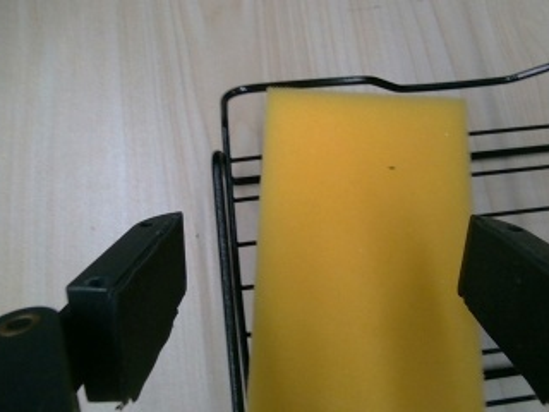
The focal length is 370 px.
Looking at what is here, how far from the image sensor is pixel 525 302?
7.1 cm

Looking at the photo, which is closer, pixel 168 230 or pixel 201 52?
pixel 168 230

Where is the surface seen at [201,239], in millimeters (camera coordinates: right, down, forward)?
(-36, 16, 185)

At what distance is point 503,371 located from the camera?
169 millimetres

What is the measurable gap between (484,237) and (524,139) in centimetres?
14.7

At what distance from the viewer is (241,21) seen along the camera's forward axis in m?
0.211

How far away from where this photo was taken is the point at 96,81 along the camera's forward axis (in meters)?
0.204

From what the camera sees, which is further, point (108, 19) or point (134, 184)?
point (108, 19)

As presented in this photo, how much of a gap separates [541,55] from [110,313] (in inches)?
9.87

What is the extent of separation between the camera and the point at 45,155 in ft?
0.640

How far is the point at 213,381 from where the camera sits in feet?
0.561

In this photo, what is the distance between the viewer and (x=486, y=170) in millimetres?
191

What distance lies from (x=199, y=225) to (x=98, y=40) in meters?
0.121

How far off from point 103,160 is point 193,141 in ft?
0.153

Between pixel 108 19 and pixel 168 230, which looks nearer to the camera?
pixel 168 230

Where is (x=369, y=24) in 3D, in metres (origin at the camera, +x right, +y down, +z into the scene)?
(0.054, -0.103, 0.210)

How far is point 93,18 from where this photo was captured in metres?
0.212
